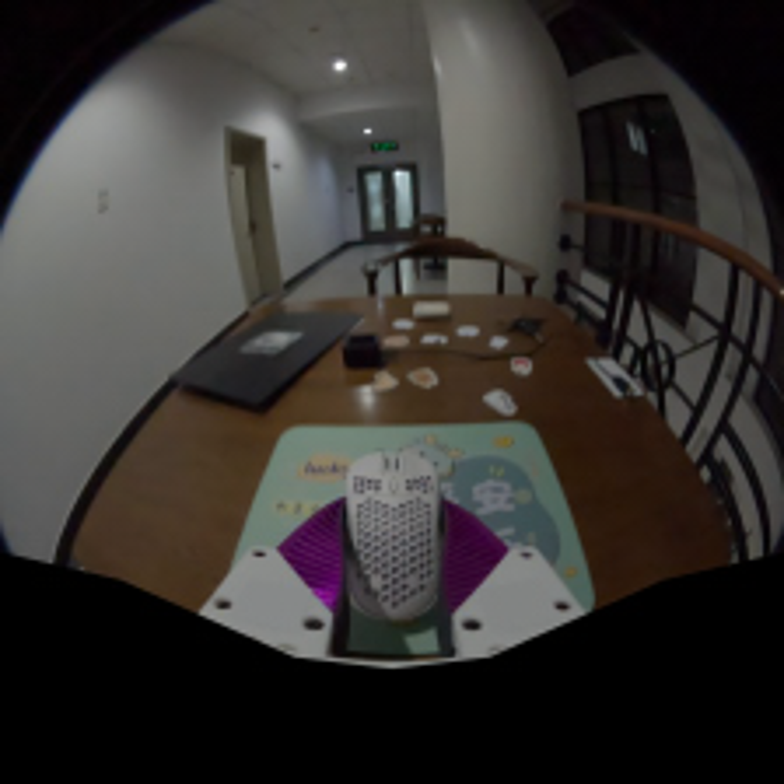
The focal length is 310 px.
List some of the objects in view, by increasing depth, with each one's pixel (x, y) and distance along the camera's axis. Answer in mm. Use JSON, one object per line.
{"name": "green mouse pad", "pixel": [502, 474], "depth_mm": 254}
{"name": "sticker", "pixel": [320, 467], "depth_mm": 276}
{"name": "sticker", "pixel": [498, 400], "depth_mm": 346}
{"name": "sticker", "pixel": [383, 379], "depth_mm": 399}
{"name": "sticker", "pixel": [421, 376], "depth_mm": 400}
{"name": "sticker", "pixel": [519, 365], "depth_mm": 408}
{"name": "small black box", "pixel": [358, 351], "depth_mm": 413}
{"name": "black laptop", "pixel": [253, 365], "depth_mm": 428}
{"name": "sticker", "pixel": [267, 344], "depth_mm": 487}
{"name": "wooden chair", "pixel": [432, 246], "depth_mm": 1239}

